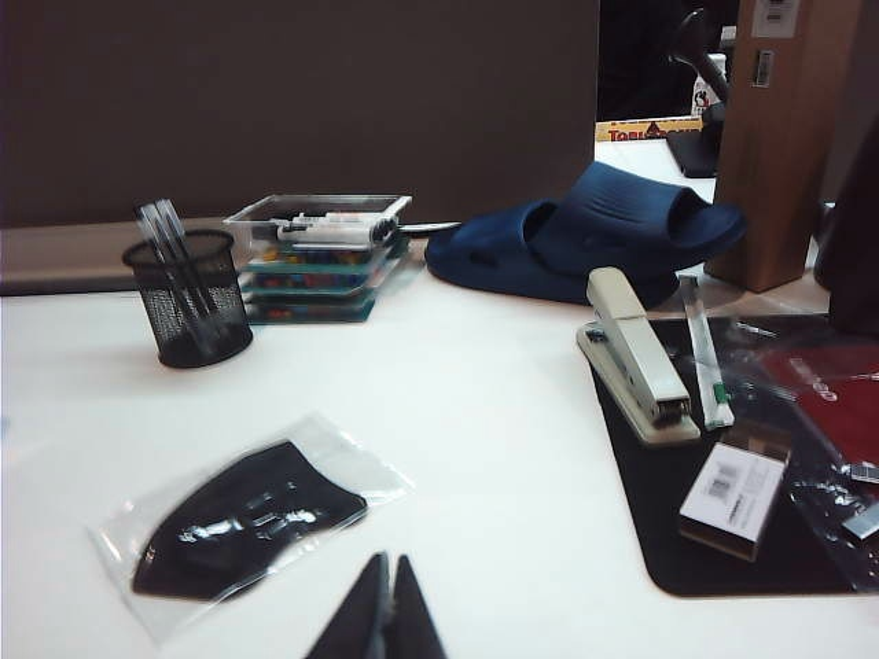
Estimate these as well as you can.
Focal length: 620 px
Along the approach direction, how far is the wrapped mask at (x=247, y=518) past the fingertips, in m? 0.19 m
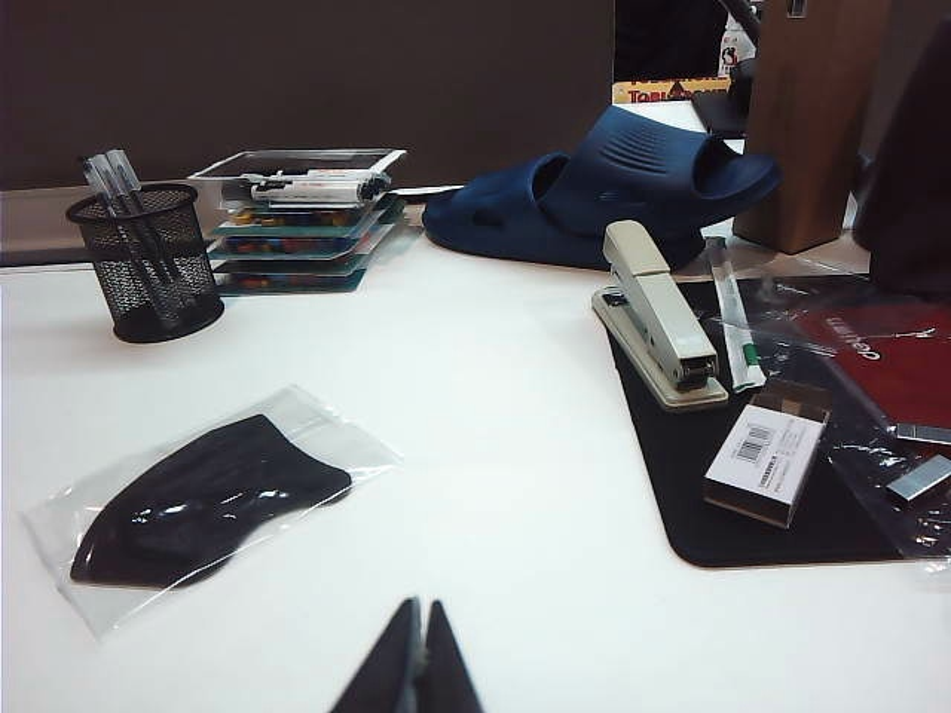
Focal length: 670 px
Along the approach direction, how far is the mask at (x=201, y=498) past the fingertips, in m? 0.19 m
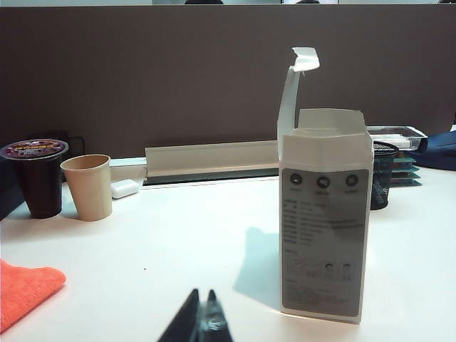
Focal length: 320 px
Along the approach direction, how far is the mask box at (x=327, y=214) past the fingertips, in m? 0.16 m
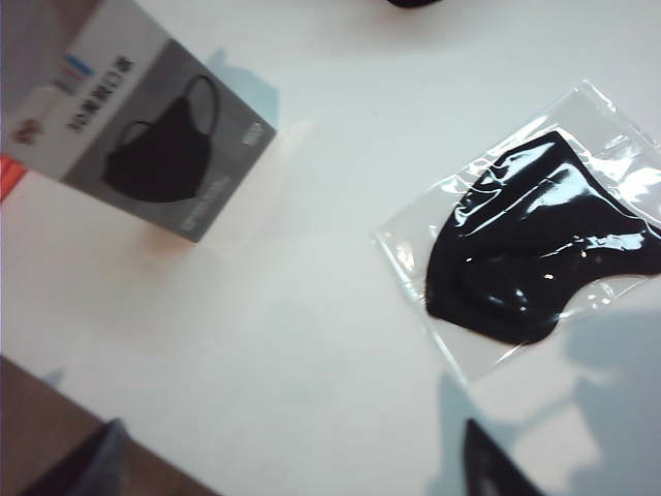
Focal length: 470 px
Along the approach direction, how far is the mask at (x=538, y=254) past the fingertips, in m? 0.17 m
